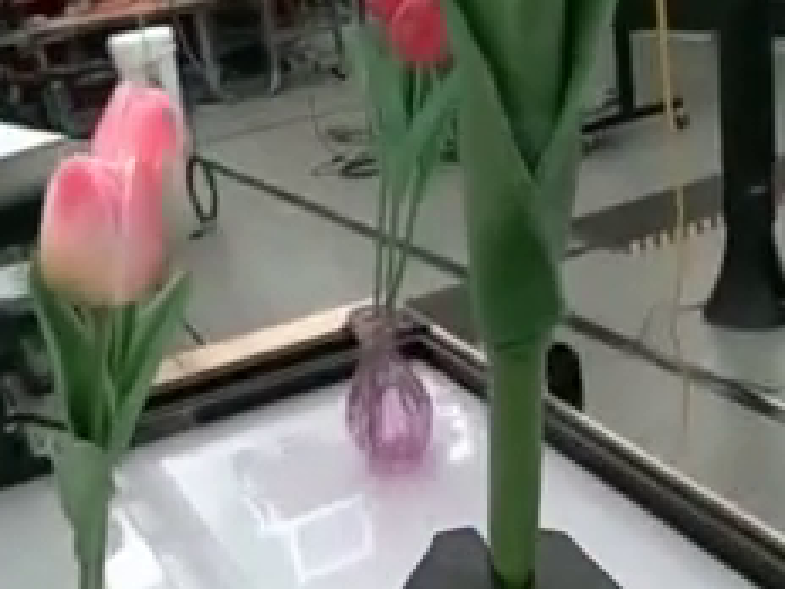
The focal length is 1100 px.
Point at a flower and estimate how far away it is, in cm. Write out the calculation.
Pixel: (103, 228)
Endpoints: (49, 186), (159, 201)
Apparent size = √((159 - 49)² + (201 - 186)²) = 111 px
Physical size ≈ 3.0 cm
Depth = focal length · physical size / apparent size = 1100 · 3.0 / 111 = 29.7 cm
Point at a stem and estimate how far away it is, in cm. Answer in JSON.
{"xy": [516, 363], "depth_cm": 9.8}
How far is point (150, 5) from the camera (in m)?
5.624
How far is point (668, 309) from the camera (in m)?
3.375
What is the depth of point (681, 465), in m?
2.534
